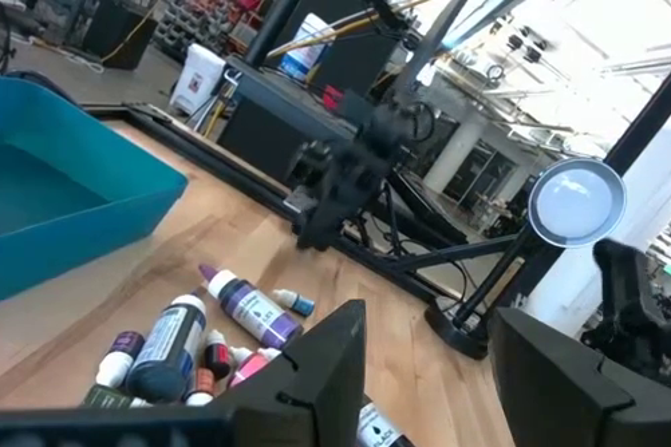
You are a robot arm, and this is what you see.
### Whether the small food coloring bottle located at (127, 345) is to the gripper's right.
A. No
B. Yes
A. No

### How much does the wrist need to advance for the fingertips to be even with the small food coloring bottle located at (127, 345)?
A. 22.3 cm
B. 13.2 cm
B. 13.2 cm

